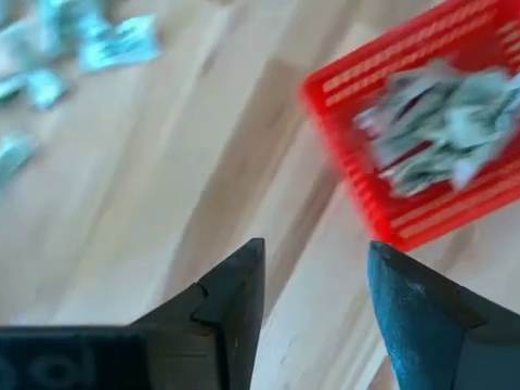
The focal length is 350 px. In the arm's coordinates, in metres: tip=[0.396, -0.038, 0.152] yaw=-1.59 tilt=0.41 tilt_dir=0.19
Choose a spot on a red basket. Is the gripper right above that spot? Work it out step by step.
Red basket: pixel (483, 33)
Going straight down, the gripper lands at: (323, 234)
Error right in the image ≈ 0.106 m
Error up in the image ≈ 0.131 m
Image right, in the arm's axes = (cos(yaw), sin(yaw)) = (cos(-1.59), sin(-1.59)) = (-0.019, -1.000)
Image up, in the arm's axes = (-sin(yaw), cos(yaw)) = (1.000, -0.019)
Move = error right × image right + error up × image up = 0.106 × (-0.019, -1.000) + 0.131 × (1.000, -0.019) = (0.129, -0.108) m
Goal = tip + move = (0.396, -0.038) + (0.129, -0.108) = (0.525, -0.146) m
Length of the move = √(0.129² + (-0.108)²) = 0.168 m
Lined up (within 0.02 m)? 0.168 ≥ 0.02, so no
